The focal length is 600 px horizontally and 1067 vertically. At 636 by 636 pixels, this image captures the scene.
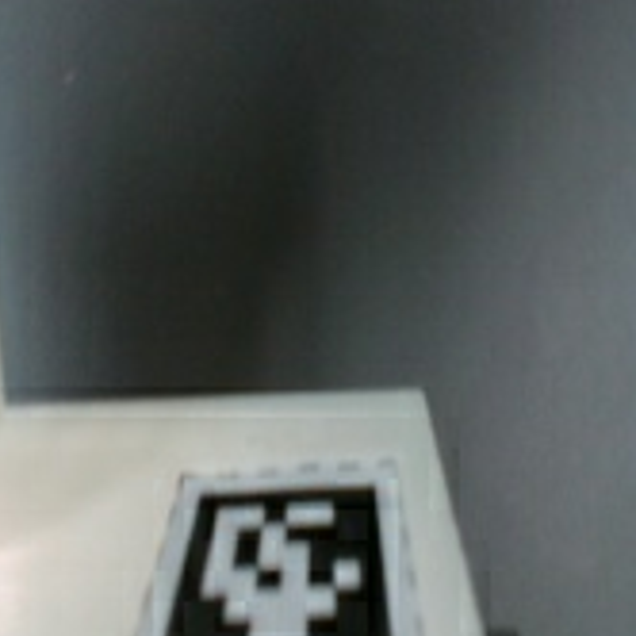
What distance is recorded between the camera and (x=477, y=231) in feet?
0.413

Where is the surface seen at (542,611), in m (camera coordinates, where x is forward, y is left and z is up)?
(0.142, -0.054, -0.039)

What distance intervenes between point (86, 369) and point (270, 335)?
0.039 m

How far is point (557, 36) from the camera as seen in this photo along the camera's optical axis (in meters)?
0.119

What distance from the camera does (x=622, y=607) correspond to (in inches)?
5.61

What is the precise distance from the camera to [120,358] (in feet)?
0.425

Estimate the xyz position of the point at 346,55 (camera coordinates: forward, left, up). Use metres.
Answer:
(0.120, -0.006, 0.029)

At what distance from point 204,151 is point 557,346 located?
0.258ft

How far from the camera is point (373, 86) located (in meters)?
0.121

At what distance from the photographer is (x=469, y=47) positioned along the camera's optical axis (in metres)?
0.120

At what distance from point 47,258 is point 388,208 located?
0.070 metres

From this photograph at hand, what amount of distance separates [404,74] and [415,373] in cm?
3.6

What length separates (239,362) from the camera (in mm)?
130

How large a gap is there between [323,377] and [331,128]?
3.0cm

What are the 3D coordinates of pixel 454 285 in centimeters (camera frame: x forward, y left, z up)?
(12.8, -2.9, 0.4)

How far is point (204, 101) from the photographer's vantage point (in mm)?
121

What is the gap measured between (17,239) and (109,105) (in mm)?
25

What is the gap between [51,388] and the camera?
13.1cm
